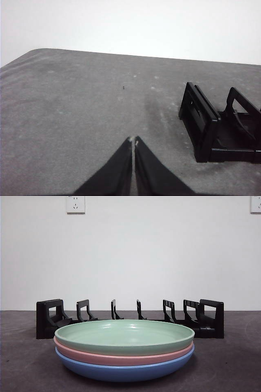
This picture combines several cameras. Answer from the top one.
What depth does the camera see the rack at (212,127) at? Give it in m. The rack at (212,127) sits about 0.248 metres away.
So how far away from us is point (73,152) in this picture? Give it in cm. 27.7 centimetres, roughly.
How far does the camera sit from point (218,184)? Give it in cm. Around 24.9 centimetres.
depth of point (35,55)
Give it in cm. Estimated at 62.8 centimetres.
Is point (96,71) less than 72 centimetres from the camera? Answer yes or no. yes
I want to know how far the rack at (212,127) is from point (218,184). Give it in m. About 0.077 metres apart.
